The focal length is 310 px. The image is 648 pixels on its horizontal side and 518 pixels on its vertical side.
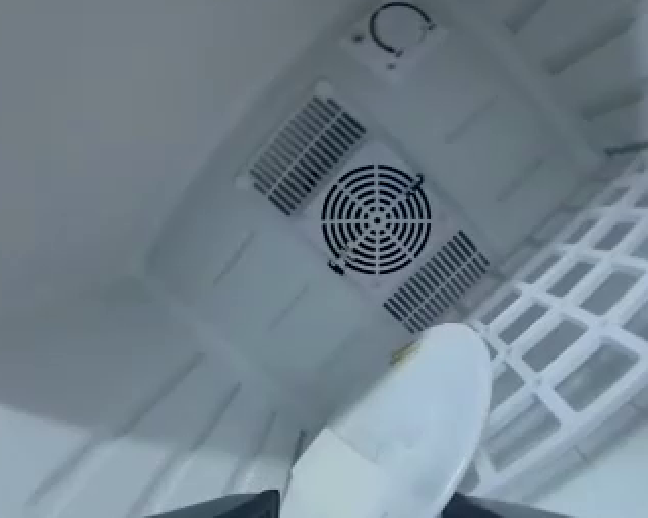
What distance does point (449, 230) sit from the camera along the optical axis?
228mm

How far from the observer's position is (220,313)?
260mm

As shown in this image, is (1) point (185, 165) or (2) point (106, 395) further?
(1) point (185, 165)

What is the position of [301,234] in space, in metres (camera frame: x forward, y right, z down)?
(0.243, -0.017, -0.019)

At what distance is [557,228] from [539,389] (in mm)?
139

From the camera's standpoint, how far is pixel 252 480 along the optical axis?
6.71 inches

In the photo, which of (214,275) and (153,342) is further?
(214,275)

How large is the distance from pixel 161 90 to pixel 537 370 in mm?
231

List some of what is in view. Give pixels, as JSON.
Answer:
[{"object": "white plate", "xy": [391, 449]}]

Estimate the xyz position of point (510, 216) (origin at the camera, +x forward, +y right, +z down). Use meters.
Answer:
(0.221, 0.144, -0.040)

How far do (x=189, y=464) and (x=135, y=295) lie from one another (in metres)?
0.153

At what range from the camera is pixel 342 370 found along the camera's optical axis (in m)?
0.253

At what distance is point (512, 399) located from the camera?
0.323 feet

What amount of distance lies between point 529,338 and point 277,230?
0.190 m

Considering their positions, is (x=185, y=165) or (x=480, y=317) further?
(x=185, y=165)

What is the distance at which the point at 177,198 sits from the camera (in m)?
0.247

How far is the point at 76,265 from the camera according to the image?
0.186 m

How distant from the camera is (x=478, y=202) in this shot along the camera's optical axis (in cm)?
22.3
